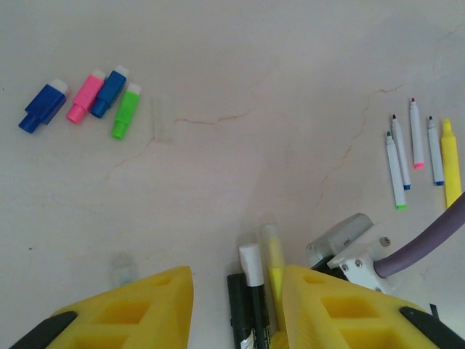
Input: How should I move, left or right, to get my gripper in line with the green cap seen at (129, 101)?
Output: left
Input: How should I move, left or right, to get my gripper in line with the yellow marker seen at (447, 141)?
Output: right
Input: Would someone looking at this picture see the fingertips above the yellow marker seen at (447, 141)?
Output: no
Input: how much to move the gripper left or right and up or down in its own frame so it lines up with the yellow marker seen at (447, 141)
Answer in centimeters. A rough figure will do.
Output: right: 26, then down: 4
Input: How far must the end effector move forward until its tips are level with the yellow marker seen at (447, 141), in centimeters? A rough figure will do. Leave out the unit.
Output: 27
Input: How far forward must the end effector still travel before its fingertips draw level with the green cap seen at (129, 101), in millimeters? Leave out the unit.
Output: 141
